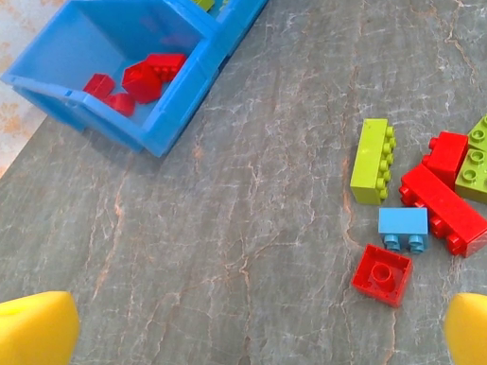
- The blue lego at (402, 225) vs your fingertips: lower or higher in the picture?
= higher
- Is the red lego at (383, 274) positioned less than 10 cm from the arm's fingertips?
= no
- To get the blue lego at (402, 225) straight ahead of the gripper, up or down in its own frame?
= down
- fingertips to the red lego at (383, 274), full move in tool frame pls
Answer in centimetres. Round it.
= 9 to the right, 11 down, 14 forward
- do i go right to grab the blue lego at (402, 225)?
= yes
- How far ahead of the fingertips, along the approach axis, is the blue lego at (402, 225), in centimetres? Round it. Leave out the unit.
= 15
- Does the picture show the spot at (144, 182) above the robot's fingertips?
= yes
